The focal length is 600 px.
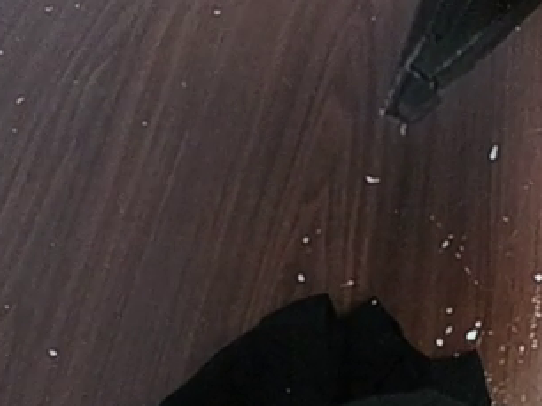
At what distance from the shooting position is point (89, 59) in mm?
451

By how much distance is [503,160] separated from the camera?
0.998ft

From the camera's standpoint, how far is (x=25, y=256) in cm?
36.7

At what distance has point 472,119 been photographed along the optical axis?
0.323 m

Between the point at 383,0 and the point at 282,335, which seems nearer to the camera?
the point at 282,335

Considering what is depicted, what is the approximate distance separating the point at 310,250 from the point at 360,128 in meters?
0.081

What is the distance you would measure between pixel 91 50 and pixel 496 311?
361mm

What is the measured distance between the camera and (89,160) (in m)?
0.392

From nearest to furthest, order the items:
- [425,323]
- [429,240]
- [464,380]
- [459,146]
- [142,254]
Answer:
1. [464,380]
2. [425,323]
3. [429,240]
4. [459,146]
5. [142,254]

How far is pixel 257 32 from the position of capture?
0.409 meters

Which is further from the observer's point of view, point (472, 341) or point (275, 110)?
point (275, 110)

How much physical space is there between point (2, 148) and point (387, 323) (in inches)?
12.70

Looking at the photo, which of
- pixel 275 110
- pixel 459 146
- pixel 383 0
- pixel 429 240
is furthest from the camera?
pixel 383 0

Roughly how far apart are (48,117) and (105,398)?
0.743ft

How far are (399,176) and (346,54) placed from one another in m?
0.103

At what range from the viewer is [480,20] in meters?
0.176

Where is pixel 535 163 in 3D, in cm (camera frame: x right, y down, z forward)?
(14.1, -2.3, 29.8)

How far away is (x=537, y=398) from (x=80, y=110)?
1.161 ft

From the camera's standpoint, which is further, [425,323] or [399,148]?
[399,148]

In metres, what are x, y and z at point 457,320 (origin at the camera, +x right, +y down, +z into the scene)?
(0.088, 0.055, 0.268)

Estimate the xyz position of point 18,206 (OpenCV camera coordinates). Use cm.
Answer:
(-17.6, 0.0, 39.2)

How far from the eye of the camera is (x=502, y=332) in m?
0.259

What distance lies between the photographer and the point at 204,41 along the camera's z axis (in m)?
0.419
